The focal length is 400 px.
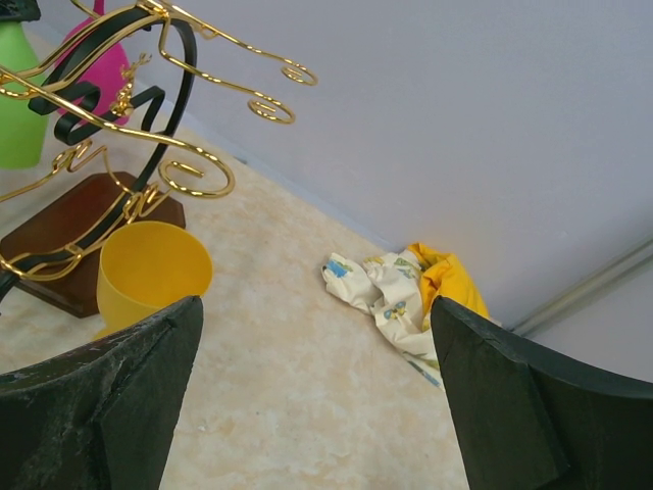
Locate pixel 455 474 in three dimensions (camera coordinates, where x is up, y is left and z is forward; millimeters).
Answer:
(-296, -169, 519)

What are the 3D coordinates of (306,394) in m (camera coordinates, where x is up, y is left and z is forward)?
(-0.178, 0.024, 0.486)

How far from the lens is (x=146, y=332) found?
10.2cm

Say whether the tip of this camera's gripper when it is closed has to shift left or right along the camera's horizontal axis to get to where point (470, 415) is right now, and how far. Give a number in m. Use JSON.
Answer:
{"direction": "right", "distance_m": 0.044}

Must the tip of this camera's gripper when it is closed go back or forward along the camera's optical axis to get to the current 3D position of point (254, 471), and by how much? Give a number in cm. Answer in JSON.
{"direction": "forward", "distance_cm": 25.2}

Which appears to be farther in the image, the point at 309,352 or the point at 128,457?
the point at 309,352

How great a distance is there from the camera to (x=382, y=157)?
27.03 inches

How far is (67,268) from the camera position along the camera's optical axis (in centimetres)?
40.2

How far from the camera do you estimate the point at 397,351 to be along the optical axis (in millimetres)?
609

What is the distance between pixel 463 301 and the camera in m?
0.612

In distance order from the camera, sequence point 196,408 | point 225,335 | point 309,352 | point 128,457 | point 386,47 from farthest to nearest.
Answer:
point 386,47 > point 309,352 > point 225,335 > point 196,408 > point 128,457

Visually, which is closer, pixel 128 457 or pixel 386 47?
pixel 128 457

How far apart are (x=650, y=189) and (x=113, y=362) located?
30.31 inches

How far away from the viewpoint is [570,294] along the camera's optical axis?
73.5 centimetres

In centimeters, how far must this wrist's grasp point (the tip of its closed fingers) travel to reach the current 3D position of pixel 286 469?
34.4

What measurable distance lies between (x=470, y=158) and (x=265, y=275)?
0.380 m

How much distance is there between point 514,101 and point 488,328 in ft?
1.913

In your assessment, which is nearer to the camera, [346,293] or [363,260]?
[346,293]

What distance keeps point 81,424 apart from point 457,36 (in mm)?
625

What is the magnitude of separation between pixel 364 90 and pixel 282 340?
40.1cm

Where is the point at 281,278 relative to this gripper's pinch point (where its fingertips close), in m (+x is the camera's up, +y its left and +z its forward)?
(-0.023, 0.062, 0.437)

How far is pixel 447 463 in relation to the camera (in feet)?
1.716

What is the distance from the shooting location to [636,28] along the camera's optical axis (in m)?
0.504

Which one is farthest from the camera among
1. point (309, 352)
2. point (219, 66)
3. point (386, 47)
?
point (219, 66)

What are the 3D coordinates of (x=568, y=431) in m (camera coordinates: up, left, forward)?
(-0.031, -0.041, 0.067)

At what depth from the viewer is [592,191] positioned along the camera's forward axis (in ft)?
2.087

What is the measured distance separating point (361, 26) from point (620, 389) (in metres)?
0.617
